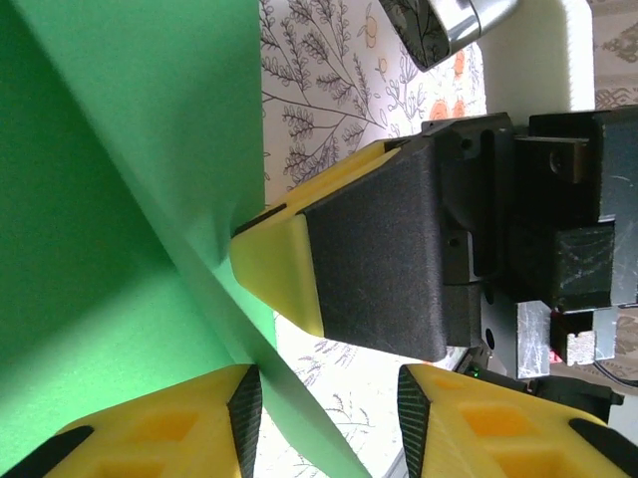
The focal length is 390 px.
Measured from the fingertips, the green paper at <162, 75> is 93 millimeters away.
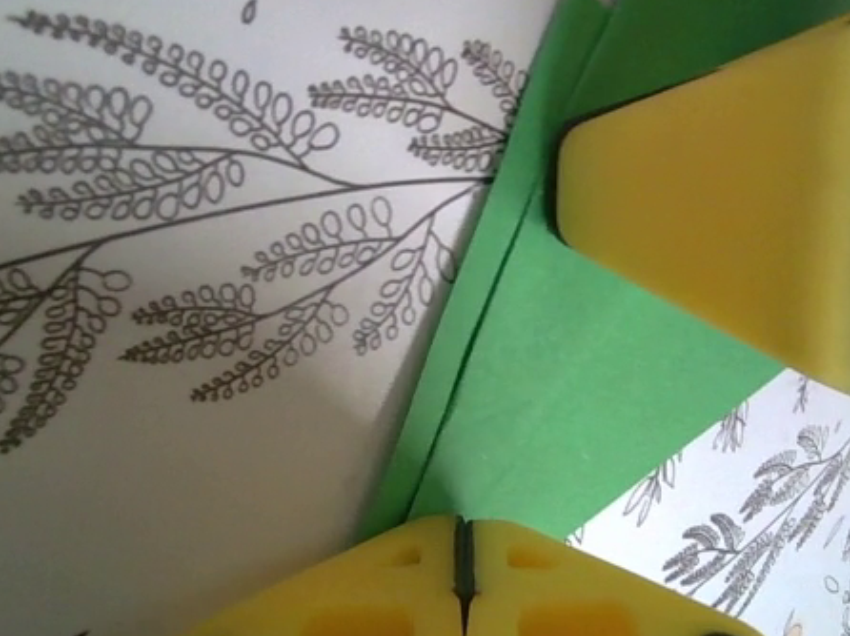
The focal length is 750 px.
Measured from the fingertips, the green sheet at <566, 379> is 28 millimeters away.
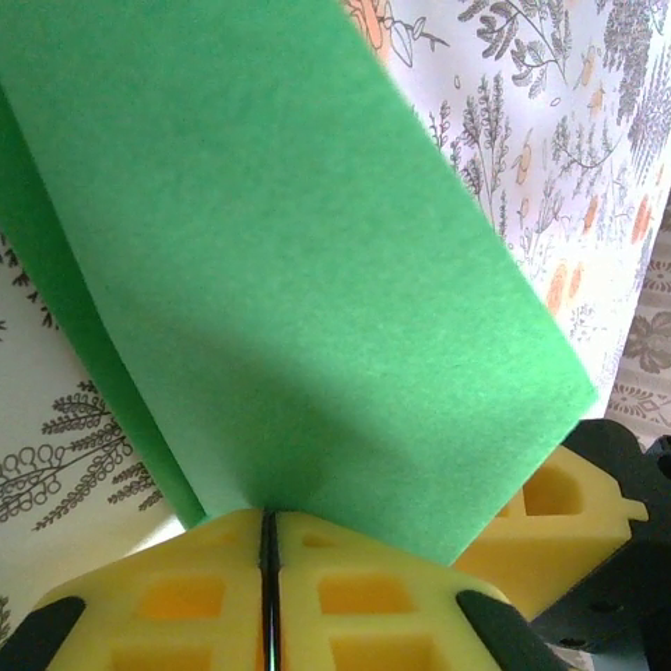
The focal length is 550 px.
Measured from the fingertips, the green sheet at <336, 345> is 42 millimeters away.
